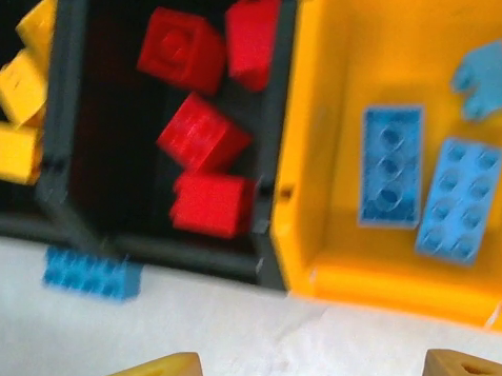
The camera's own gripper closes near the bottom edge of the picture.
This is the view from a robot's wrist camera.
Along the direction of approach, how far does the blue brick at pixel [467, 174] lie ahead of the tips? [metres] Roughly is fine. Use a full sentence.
The axial distance from the jaws to the blue brick at pixel [467, 174] is 0.14 metres.
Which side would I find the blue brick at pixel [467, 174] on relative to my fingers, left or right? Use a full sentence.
The blue brick at pixel [467, 174] lies to the gripper's right.
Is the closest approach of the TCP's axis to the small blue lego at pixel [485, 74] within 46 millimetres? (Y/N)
N.
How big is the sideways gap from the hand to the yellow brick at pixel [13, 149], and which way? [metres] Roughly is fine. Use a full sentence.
The left/right gap between the gripper fingers and the yellow brick at pixel [13, 149] measures 0.20 metres to the left.
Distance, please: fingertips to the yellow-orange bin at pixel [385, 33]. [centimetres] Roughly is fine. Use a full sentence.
The straight-line distance between the gripper tips and the yellow-orange bin at pixel [385, 33] is 21 centimetres.
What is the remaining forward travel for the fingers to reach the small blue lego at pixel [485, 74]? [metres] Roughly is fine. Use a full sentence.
The gripper's remaining advance to be level with the small blue lego at pixel [485, 74] is 0.15 metres.
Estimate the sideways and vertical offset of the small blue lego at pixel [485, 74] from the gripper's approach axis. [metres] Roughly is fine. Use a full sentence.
In the gripper's own frame, pointing the fingers straight at the small blue lego at pixel [485, 74] calls for a shift of 0.09 metres to the right and 0.05 metres up.
